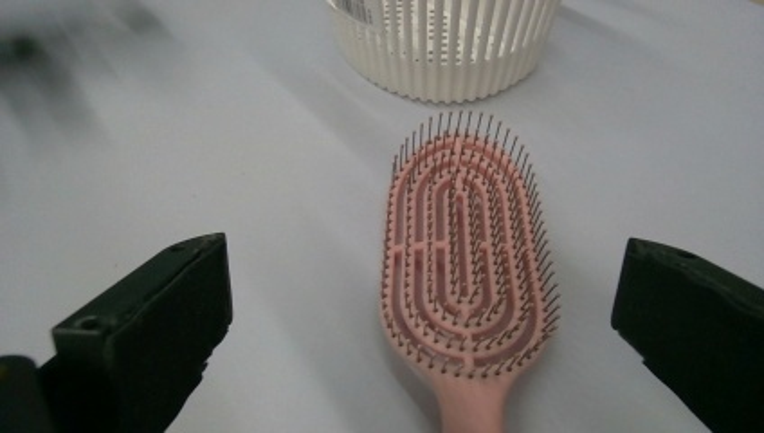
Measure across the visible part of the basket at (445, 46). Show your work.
Actual span ≈ 11.9 cm
Opposite edges: (343, 51), (541, 51)
Span in pixels = 541 - 343 = 198 px
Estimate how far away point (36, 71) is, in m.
0.299
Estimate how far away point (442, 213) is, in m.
0.184
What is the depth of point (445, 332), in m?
0.152
